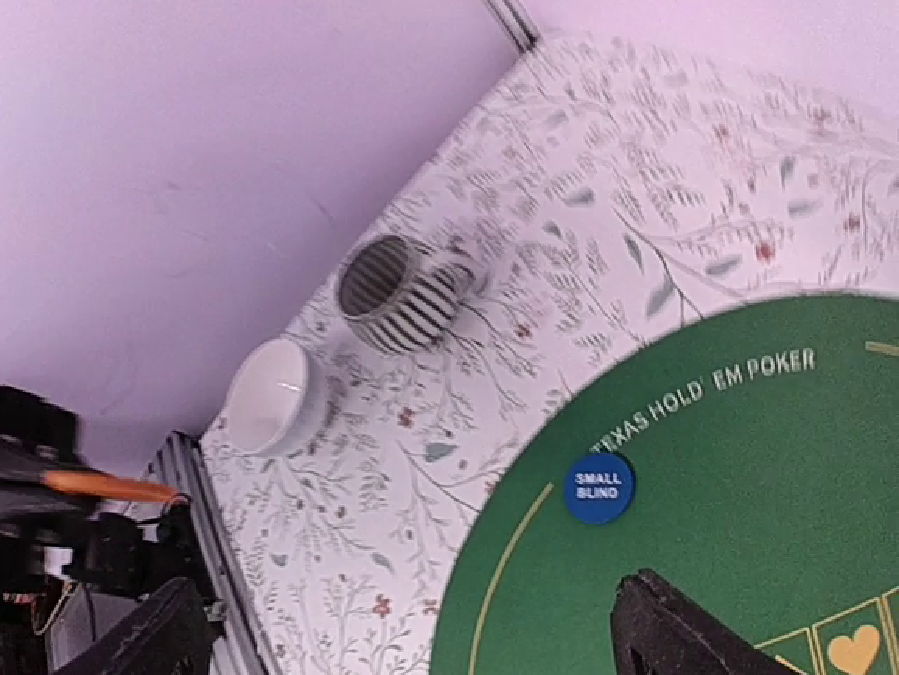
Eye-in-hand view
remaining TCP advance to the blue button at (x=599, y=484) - 19.0 centimetres
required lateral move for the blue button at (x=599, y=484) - right
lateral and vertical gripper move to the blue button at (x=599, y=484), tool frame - right 12.8 centimetres / down 13.8 centimetres
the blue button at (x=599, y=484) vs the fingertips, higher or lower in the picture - higher
